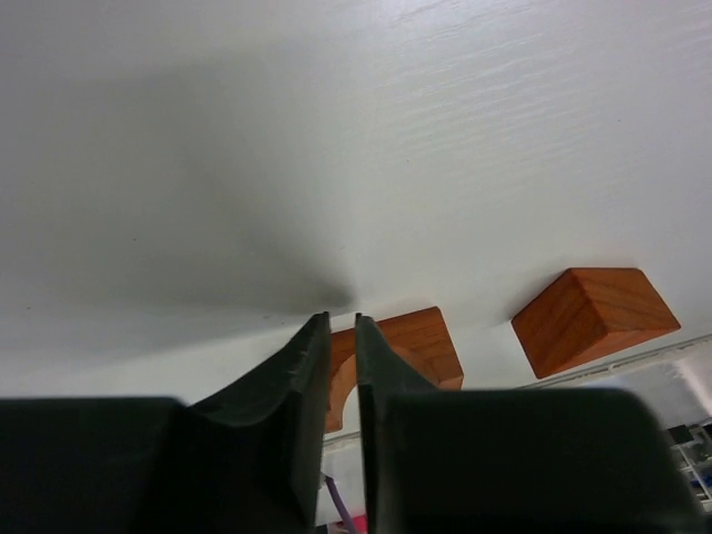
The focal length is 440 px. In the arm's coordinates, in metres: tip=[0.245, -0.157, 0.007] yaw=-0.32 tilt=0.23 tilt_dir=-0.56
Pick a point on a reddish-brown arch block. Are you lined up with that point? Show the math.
Reddish-brown arch block: pixel (418, 336)
Spot straight below the gripper: (336, 305)
Gap right in the image ≈ 0.029 m
Gap up in the image ≈ -0.018 m
Image right, in the arm's axes = (cos(yaw), sin(yaw)) = (cos(-0.32), sin(-0.32)) = (0.949, -0.315)
Image up, in the arm's axes = (-sin(yaw), cos(yaw)) = (0.315, 0.949)
Move = gap right * image right + gap up * image up = 0.029 * (0.949, -0.315) + (-0.018) * (0.315, 0.949) = (0.022, -0.026) m
Goal = tip + move = (0.245, -0.157) + (0.022, -0.026) = (0.267, -0.183) m
Length of the move = sqrt(0.022^2 + (-0.026)^2) = 0.034 m
Lined up (within 0.02 m)? 0.034 >= 0.02, so no
